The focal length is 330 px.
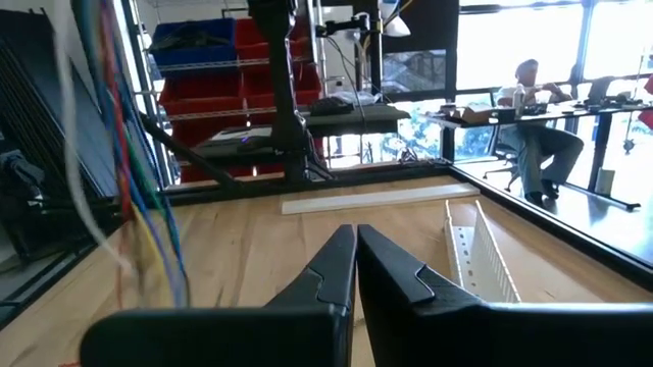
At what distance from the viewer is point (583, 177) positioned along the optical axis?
8.745ft

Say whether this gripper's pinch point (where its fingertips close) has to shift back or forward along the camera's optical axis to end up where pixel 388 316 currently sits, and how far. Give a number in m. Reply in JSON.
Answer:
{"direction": "back", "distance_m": 0.037}

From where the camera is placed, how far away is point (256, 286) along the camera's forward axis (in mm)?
418

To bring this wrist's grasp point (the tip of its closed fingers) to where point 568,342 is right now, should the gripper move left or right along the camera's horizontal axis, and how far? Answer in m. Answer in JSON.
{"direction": "right", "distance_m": 0.016}

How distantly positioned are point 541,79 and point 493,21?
3.857 feet

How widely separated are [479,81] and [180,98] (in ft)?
9.476

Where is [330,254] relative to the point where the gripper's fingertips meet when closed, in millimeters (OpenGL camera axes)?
(-10, 2, 28)

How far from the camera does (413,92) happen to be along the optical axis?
3.365 metres

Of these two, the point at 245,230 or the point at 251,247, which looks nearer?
the point at 251,247

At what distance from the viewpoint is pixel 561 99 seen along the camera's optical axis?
2.454 meters

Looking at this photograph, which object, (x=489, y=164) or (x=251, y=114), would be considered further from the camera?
(x=489, y=164)

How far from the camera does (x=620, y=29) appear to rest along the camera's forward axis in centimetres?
313.1

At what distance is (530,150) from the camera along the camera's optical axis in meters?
2.349

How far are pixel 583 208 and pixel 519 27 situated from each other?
1979mm

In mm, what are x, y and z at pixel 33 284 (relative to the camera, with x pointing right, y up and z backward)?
(-413, -140, -462)

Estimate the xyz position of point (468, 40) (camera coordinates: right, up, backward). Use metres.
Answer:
(1.407, 1.448, -3.284)

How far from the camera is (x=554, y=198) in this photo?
7.975 ft

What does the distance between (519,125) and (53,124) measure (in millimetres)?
3326

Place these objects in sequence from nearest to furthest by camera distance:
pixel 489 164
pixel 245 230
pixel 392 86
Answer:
pixel 245 230 → pixel 489 164 → pixel 392 86

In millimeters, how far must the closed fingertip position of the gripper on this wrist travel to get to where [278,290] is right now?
326

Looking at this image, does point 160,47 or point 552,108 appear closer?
point 160,47

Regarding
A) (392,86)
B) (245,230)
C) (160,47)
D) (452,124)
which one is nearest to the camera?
(245,230)

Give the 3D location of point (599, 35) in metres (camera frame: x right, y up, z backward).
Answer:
(2.692, 1.491, -3.256)

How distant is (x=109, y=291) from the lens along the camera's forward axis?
43.2 cm

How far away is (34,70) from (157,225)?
2.471 meters

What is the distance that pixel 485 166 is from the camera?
293.4cm

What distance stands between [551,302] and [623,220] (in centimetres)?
243.9
